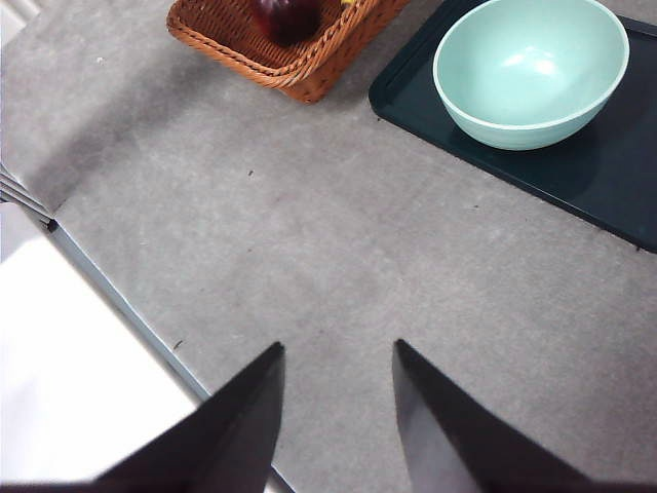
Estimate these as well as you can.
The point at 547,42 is 0.025 m above the table.
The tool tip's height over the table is 0.189 m.
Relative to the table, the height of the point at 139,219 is 0.000 m.
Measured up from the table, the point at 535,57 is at 0.015 m.
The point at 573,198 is 0.000 m above the table.
